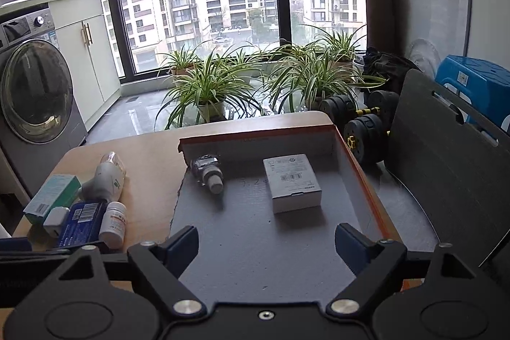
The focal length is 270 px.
Input: narrower than 10cm, the white carton?
Output: Yep.
Input: How far is the blue stool @ (489, 95) located from the white carton @ (293, 182), in centimeters?
Output: 56.1
